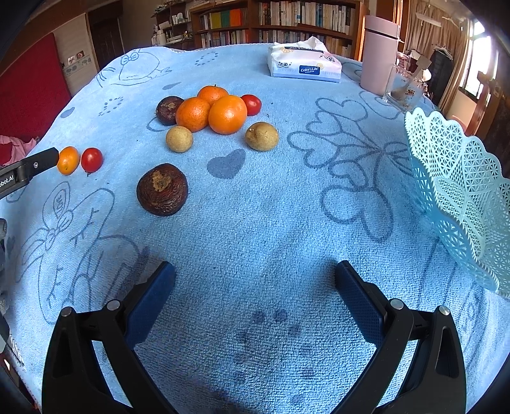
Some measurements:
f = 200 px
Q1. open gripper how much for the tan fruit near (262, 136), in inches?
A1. 1.1 inches.

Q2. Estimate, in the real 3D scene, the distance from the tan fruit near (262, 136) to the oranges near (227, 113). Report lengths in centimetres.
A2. 4.5 centimetres.

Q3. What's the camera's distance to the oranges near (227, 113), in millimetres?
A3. 167 millimetres.

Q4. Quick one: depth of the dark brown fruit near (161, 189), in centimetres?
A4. 12.4 centimetres.

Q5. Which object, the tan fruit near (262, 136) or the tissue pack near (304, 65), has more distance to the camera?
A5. The tissue pack.

